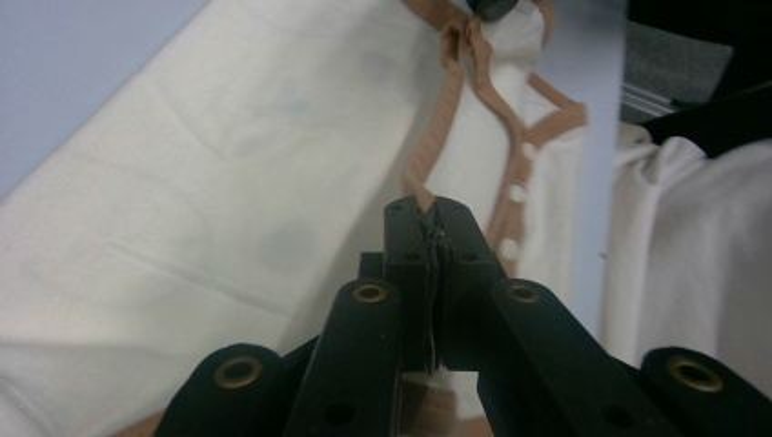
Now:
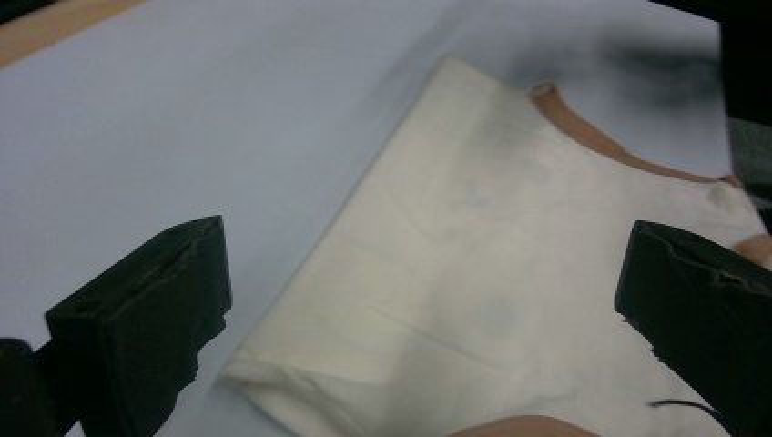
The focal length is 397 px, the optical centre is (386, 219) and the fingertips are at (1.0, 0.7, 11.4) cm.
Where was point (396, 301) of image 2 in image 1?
[151, 236]
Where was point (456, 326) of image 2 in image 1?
[229, 263]
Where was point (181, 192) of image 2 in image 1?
out of view
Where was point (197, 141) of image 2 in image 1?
out of view
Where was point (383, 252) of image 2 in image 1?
[147, 174]
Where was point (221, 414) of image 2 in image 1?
out of view
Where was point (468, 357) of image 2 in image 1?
[241, 301]
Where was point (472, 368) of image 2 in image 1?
[242, 314]
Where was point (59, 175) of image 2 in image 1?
out of view
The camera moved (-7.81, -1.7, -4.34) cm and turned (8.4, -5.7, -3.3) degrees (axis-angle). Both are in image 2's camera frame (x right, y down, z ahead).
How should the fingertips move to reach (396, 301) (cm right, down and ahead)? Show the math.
Match in image 1: (151, 236)
Lens distortion: small
Without the rotation = (151, 236) rotated by (-8.4, 5.7, 3.3) degrees = (196, 281)
Disparity in x = 196 - 396 = -200 px
Pixels from centre = 196 - 386 = -190 px
Depth = (focal length * move right - pixels from centre * move ahead) / disparity = (397 * (-7.81) - (-190) * (-4.34)) / (-200) = (-3100.57 - 824.6) / (-200) = -3925.17 / (-200) = 19.6 cm
Right of the camera = (x - centre x) * depth / focal length = (396 - 386) * 19.6 / 397 = 0.5 cm
Down from the camera = (y - centre y) * depth / focal length = (301 - 219) * 19.6 / 397 = 4.0 cm
Offset = (right, down, depth) - fingertips = (0.5, 4.0, 19.6) - (1.0, 0.7, 11.4) = (-0.5, 3.3, 8.2) cm
Between the fingers? no
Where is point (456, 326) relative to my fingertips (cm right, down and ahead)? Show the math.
Match in image 1: (229, 263)
Lens distortion: small
Without the rotation = (229, 263) rotated by (-8.4, 5.7, 3.3) degrees = (266, 313)
Disparity in x = 266 - 456 = -190 px
Pixels from centre = 266 - 386 = -120 px
Depth = (focal length * move right - pixels from centre * move ahead) / disparity = (397 * (-7.81) - (-120) * (-4.34)) / (-190) = (-3100.57 - 520.8) / (-190) = -3621.37 / (-190) = 19.1 cm
Right of the camera = (x - centre x) * depth / focal length = (456 - 386) * 19.1 / 397 = 3.4 cm
Down from the camera = (y - centre y) * depth / focal length = (326 - 219) * 19.1 / 397 = 5.1 cm
Offset = (right, down, depth) - fingertips = (3.4, 5.1, 19.1) - (1.0, 0.7, 11.4) = (2.4, 4.4, 7.7) cm
Between the fingers? no
